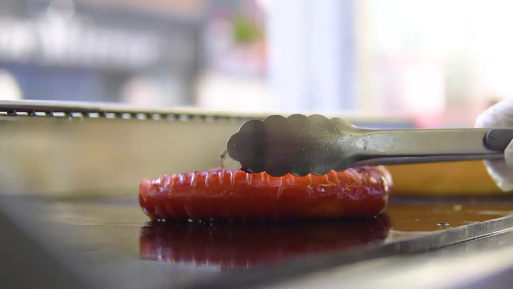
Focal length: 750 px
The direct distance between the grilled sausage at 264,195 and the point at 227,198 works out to 22 mm.
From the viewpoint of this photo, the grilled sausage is 444 mm away.
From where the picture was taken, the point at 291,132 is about 430 mm away.
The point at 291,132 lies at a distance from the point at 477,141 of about 117 mm.
